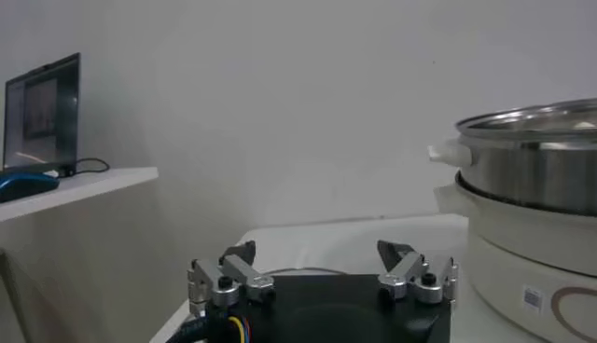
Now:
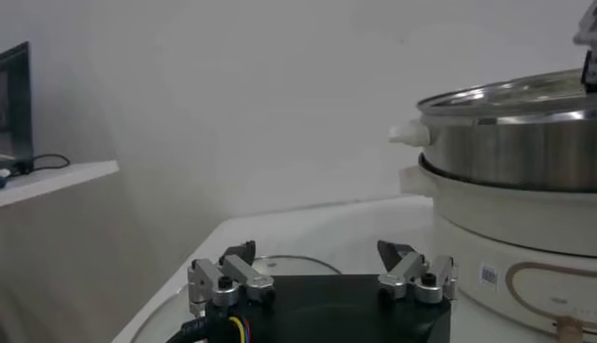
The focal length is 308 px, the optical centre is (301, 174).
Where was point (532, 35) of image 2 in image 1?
[567, 60]
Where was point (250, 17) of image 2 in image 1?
[286, 35]
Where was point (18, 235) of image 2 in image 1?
[50, 234]
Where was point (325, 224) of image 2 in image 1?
[351, 238]
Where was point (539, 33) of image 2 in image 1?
[575, 57]
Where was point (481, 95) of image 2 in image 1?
[517, 118]
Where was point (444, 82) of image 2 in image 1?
[475, 103]
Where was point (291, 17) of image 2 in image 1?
[326, 36]
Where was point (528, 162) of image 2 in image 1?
[578, 187]
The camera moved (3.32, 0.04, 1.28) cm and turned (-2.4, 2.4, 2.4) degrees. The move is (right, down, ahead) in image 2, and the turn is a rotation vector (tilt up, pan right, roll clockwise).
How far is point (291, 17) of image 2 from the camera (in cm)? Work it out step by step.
Match in image 1: (326, 36)
Lens distortion: small
Without the rotation = (326, 36) rotated by (2.4, -2.4, -2.4) degrees = (307, 20)
Disparity in x = 307 - 291 = 16 px
Pixels from centre = 307 - 301 = 6 px
Depth = (focal length * move right - pixels from centre * move ahead) / disparity = (308 * 3.32 - 6 * 1.28) / 16 = (1022.56 - 7.68) / 16 = 1014.88 / 16 = 63.4 cm
